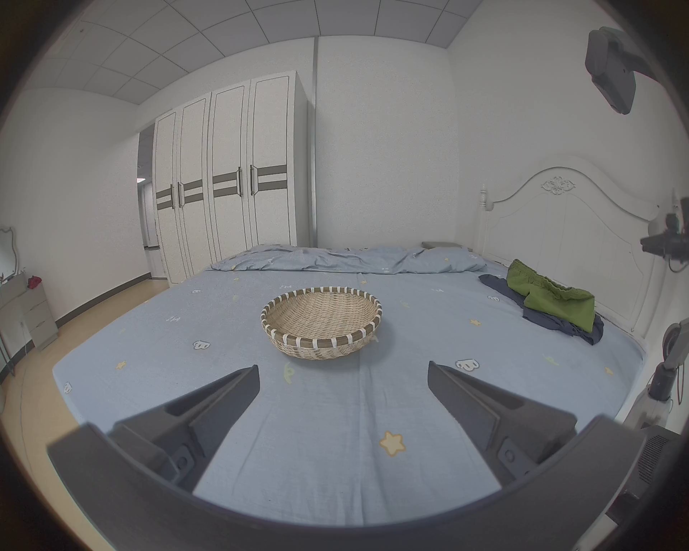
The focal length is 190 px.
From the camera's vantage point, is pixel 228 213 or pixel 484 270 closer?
pixel 484 270

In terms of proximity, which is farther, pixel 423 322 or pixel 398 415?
pixel 423 322

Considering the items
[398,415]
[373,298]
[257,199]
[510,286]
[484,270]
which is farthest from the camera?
[257,199]

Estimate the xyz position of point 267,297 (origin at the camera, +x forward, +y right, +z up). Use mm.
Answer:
(646, -279, -76)

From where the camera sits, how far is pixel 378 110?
1494 mm

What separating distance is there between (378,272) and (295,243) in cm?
81.6

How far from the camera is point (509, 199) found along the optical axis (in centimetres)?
97.2

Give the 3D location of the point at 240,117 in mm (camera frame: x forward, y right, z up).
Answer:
(1094, -834, 1277)

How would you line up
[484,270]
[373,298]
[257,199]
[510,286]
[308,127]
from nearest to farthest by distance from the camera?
[373,298], [510,286], [484,270], [257,199], [308,127]

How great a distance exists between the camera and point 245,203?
4.368ft

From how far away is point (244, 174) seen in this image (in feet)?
4.127

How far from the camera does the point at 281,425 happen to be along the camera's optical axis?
0.725ft

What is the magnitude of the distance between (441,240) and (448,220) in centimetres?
24.1

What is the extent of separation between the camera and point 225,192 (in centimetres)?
129.7

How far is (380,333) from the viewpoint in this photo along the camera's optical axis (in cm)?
44.9

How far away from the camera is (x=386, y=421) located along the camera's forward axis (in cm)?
23.1

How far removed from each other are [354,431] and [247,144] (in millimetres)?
1767

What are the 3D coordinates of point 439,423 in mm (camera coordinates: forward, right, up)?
(215, 144, -223)

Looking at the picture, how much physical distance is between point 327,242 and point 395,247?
37.81 inches

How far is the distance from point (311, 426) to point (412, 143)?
87.68 inches

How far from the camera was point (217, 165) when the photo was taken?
1.221 m

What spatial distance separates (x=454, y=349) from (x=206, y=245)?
1.898m

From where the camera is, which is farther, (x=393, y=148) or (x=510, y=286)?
(x=393, y=148)
